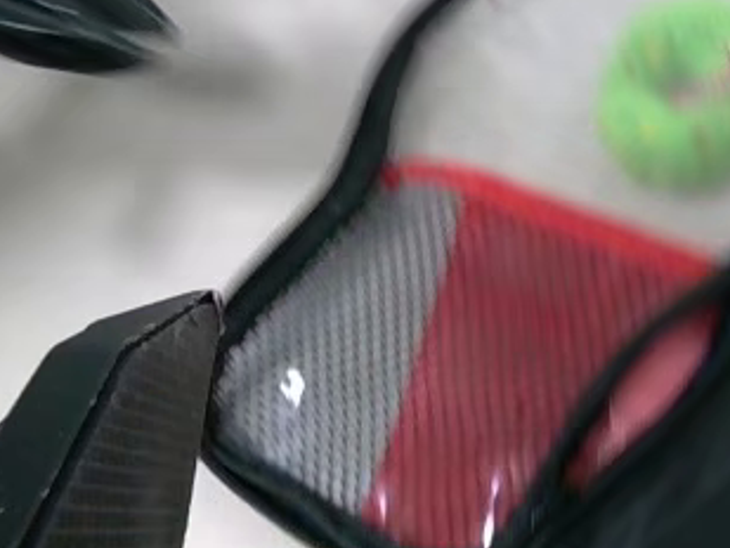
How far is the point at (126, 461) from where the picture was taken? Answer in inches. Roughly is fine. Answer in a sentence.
From the viewpoint of this photo, the point at (126, 461) is 3 inches away.
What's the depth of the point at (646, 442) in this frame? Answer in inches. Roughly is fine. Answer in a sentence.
Looking through the camera, the point at (646, 442) is about 10 inches away.
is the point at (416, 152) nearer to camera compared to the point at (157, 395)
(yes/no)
No
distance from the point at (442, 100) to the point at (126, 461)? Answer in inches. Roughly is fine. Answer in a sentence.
The direct distance between the point at (442, 100) and the point at (126, 461) works out to 11 inches.
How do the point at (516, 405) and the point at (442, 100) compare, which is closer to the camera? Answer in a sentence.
Of the two, the point at (516, 405) and the point at (442, 100), the one nearest the camera is the point at (516, 405).
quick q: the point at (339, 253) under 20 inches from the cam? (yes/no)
Yes
